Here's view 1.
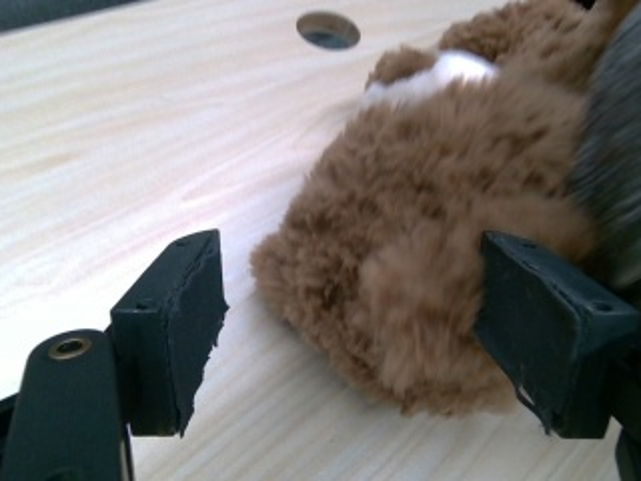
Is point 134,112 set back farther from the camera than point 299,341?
Yes

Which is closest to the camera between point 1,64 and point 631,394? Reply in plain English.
From the camera's viewpoint, the closer of point 1,64 and point 631,394 is point 631,394.

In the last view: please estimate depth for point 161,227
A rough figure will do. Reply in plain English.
From the look of it, point 161,227 is 0.22 m from the camera.

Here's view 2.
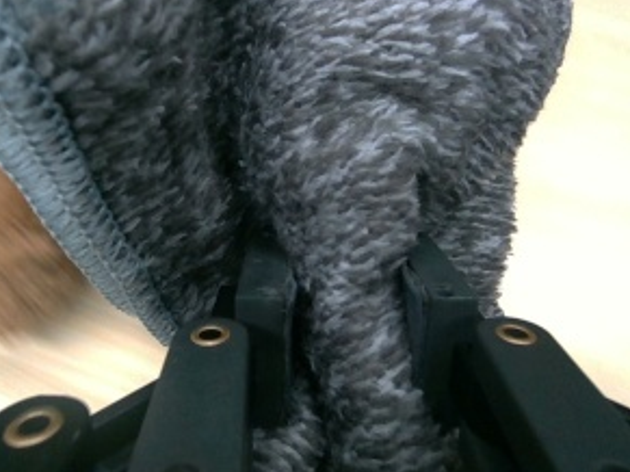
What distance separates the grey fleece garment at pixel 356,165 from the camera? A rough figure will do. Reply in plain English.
The grey fleece garment at pixel 356,165 appears at a camera distance of 0.08 m.

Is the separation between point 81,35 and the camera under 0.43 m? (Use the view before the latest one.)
Yes

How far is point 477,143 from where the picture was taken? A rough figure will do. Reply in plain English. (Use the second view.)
The camera sees point 477,143 at a depth of 0.09 m.

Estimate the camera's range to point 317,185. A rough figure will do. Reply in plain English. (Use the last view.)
Point 317,185 sits 0.08 m from the camera.

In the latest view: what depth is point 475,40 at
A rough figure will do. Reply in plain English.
Measured from the camera, point 475,40 is 0.08 m away.

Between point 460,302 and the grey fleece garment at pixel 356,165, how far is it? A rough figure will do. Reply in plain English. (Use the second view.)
The Euclidean distance from the grey fleece garment at pixel 356,165 to point 460,302 measures 0.03 m.

